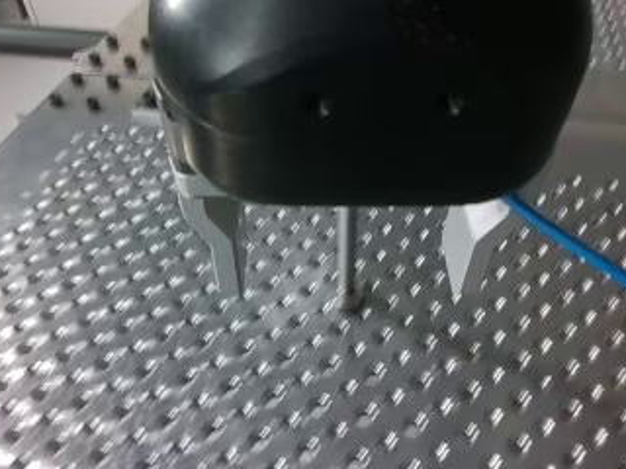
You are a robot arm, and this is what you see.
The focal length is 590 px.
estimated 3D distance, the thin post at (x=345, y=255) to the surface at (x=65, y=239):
163 millimetres
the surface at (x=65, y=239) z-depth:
327 millimetres
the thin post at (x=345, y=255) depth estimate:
266 millimetres
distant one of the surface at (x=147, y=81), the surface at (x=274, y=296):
the surface at (x=147, y=81)
